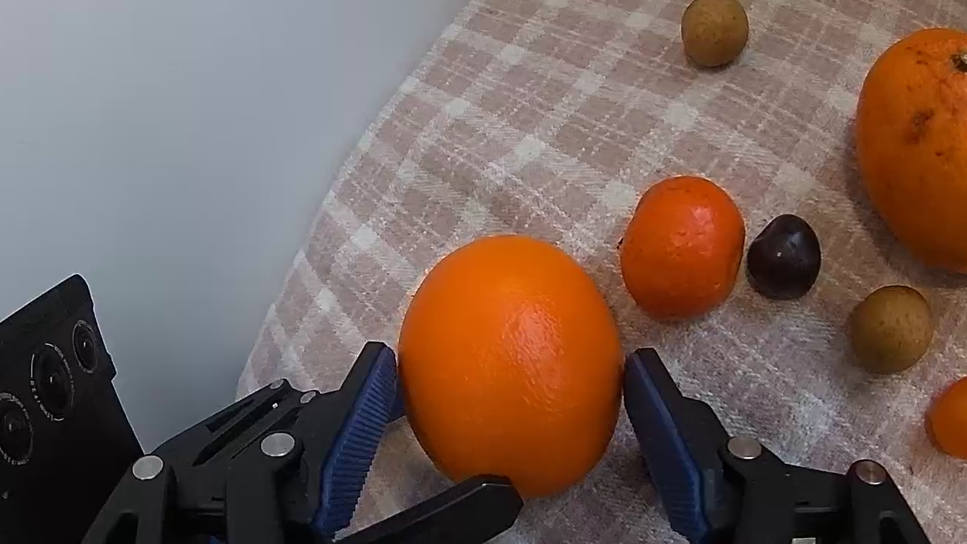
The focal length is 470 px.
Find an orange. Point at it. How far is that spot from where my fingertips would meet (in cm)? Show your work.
Where the fingertips would meet: pixel (507, 365), depth ≈ 12.9 cm
Orange: pixel (511, 353), depth ≈ 10.2 cm
Ahead = object depth − fingertip depth = 10.2 − 12.9 = -2.7 cm
Right of the fingertips ≈ 0.0 cm
Down from the fingertips ≈ -1.0 cm
Distance = √(ahead² + right² + down²) = √((-2.7)² + 0.0² + (-1.0)²) = 2.9 cm
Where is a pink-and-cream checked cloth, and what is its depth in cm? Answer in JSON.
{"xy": [557, 98], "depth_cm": 19.5}
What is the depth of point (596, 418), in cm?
10.6
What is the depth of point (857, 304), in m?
0.111
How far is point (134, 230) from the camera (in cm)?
19.4
